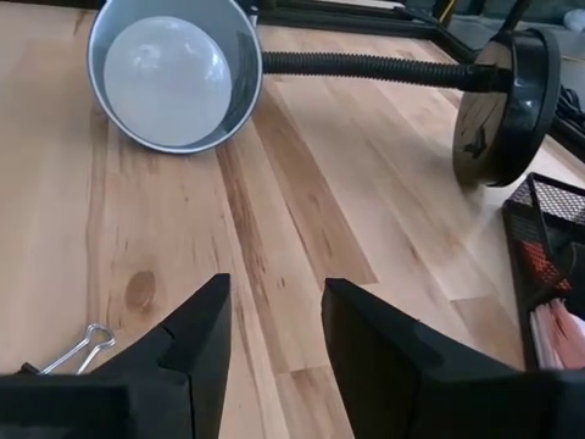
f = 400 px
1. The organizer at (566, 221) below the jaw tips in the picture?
no
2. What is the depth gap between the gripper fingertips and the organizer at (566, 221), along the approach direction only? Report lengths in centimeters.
20.6
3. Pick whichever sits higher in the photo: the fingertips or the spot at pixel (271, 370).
the fingertips
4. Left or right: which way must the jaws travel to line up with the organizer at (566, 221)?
right
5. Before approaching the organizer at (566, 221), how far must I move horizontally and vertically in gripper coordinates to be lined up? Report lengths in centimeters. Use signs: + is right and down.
[25.5, 5.9]
